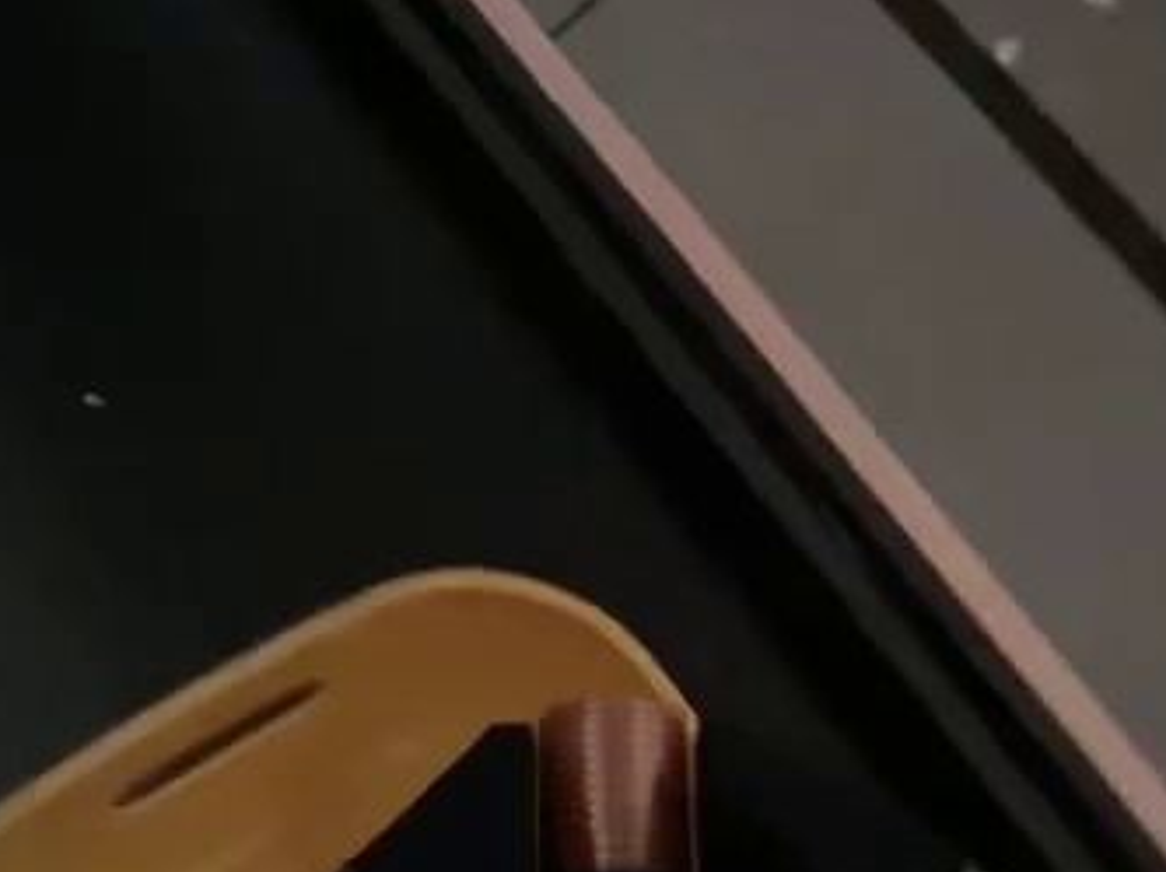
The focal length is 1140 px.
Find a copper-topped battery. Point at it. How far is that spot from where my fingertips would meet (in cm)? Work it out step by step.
Where the fingertips would meet: pixel (604, 763), depth ~ 10.9 cm
Copper-topped battery: pixel (611, 740), depth ~ 9.7 cm
Forward = object depth - fingertip depth = 9.7 - 10.9 = -1.2 cm
Right of the fingertips ~ -0.1 cm
Down from the fingertips ~ -0.4 cm
Total distance = sqrt(forward**2 + right**2 + down**2) = sqrt((-1.2)**2 + (-0.1)**2 + (-0.4)**2) = 1.3 cm
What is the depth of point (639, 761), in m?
0.096
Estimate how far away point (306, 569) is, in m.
0.209
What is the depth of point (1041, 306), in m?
1.117
